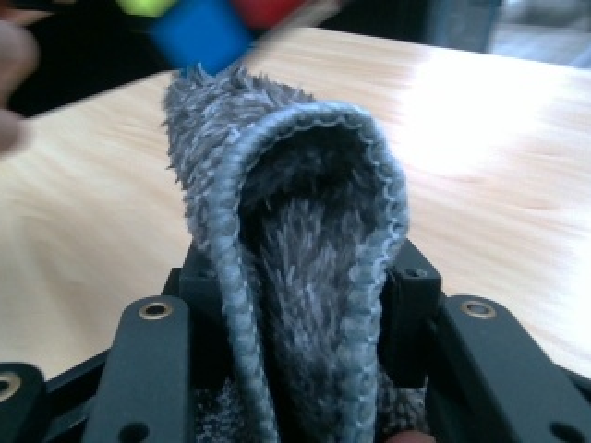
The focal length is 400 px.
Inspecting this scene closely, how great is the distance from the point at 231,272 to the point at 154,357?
2.0 centimetres

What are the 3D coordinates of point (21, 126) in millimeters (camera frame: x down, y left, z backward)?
(-35, 100, -137)

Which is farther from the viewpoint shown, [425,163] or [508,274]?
[425,163]

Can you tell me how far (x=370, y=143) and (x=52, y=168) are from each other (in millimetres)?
312

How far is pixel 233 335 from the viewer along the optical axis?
0.07 m

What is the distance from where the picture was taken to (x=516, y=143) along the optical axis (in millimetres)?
305

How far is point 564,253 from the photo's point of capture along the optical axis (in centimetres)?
21.5

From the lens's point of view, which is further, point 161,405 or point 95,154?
point 95,154

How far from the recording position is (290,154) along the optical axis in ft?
0.25

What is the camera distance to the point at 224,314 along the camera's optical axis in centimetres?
7.2

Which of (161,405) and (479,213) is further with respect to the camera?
(479,213)

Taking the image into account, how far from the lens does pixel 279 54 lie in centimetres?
50.5

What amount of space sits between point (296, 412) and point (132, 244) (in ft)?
0.60

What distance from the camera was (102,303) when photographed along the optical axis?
0.641 ft

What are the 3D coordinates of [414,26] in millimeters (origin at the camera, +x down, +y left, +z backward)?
(-621, -376, -1310)

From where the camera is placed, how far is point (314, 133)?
0.08 m

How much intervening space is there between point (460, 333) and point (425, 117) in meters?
0.31

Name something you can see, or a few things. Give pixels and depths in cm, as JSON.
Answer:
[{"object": "folded cloth", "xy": [303, 213], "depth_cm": 7.9}, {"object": "blurred cube", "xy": [202, 28], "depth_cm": 13.0}]
